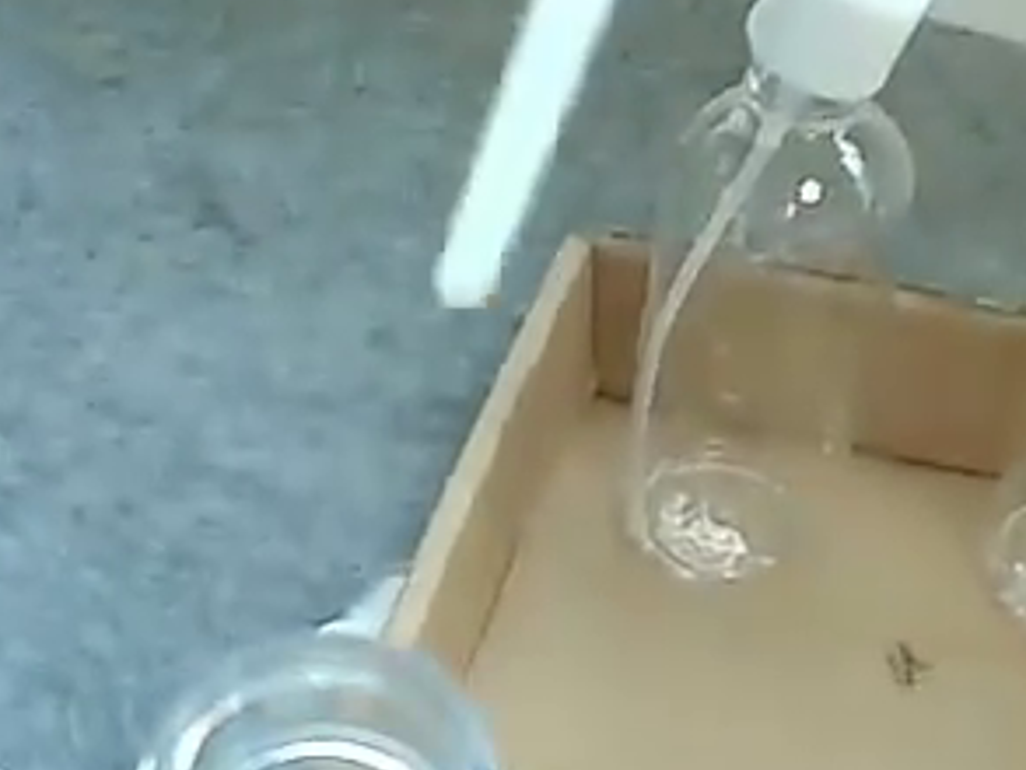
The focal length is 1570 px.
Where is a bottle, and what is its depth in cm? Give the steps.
Pixel: (796, 173)
Endpoints: (681, 141), (908, 201)
Size in the image = √((908 - 681)² + (201 - 141)²) = 235 px
True size ≈ 3.8 cm
Distance from the camera = focal length × true size / size in the image = 1570 × 3.8 / 235 = 25.4 cm
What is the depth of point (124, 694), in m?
0.297
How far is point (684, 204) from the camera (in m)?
0.270
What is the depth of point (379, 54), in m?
0.455
